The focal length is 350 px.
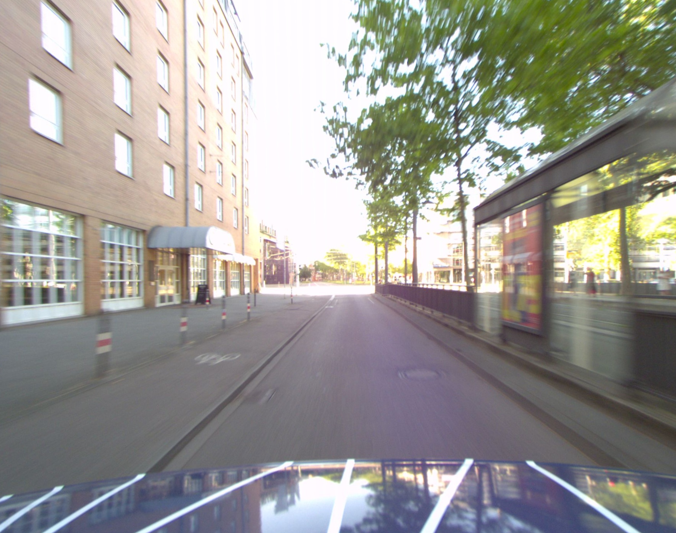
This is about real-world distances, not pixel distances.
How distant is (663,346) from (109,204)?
17.0 m

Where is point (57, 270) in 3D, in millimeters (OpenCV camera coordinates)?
(-9773, 166, 12666)

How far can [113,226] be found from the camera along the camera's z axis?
15128 millimetres

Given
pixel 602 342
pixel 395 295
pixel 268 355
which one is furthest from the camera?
pixel 395 295

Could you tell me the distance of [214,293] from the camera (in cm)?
2570

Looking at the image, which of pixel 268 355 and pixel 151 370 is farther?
pixel 268 355

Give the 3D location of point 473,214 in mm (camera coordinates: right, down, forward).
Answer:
(2761, -1024, 7020)

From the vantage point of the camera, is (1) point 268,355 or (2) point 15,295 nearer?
(1) point 268,355

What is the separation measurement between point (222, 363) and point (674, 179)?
302 inches

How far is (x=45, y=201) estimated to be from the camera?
37.9ft

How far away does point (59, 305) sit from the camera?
12681 mm

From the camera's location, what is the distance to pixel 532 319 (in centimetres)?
466

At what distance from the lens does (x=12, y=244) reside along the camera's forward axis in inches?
514

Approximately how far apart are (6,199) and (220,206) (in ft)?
57.9

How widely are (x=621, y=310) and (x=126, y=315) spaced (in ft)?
69.5

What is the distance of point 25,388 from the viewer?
531cm

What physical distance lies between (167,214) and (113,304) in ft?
20.0

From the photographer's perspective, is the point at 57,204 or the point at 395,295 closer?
the point at 57,204

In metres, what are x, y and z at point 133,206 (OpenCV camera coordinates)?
(-9.08, -2.60, 16.13)

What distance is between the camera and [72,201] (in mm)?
12703

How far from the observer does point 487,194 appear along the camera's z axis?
9.85 meters

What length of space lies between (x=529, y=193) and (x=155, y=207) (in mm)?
17722

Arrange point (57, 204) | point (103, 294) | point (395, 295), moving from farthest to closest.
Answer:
point (395, 295) > point (103, 294) > point (57, 204)
